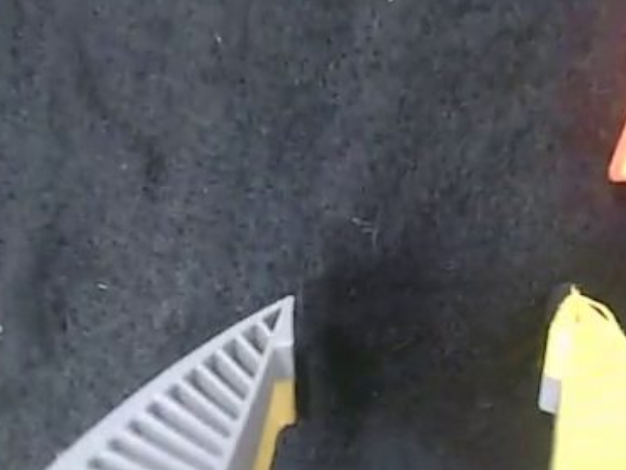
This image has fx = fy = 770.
**Tell me if the spot at pixel [22, 346] is beyond 90 mm from the camera.**
yes

**Tell me how far into the scene the spot at pixel [435, 36] sits, measured from the camera. In mm, please.**
approximately 121 mm

**In this picture, how far from the camera is the spot at pixel [592, 251]? In mm, please.**
approximately 121 mm

**Give the depth of the spot at pixel [404, 418] relative to the camera. In mm, please.**
approximately 129 mm

**Give me the range from the camera to the spot at pixel [489, 309]. In mm, please.**
approximately 125 mm

**I'd like the distance from the camera to the spot at pixel [192, 340]. In mm, please.**
approximately 132 mm

**How much distance separates the camera from the spot at pixel [499, 462]? In mm, please.**
approximately 127 mm

